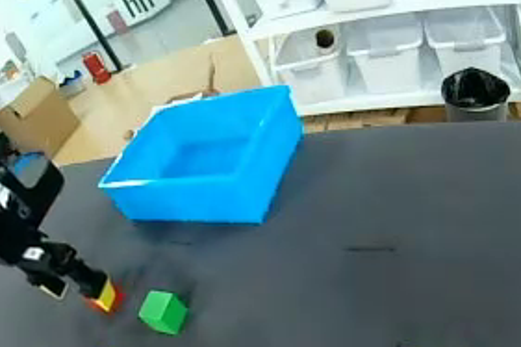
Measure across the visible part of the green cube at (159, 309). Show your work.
True size: about 4.7 cm
Opposite edges: (142, 301), (186, 322)
Size in pixels = sqrt((186 - 142)^2 + (322 - 301)^2) = 49 px
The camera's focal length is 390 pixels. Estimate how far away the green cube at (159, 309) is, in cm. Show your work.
Depth = focal length * true size / size in pixels = 390 * 4.7 / 49 = 37.4 cm
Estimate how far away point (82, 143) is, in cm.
283.3
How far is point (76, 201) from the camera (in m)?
0.631
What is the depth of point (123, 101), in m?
3.102
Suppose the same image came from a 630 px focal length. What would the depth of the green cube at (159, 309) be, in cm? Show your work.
Depth = focal length * true size / size in pixels = 630 * 4.7 / 49 = 60.4 cm
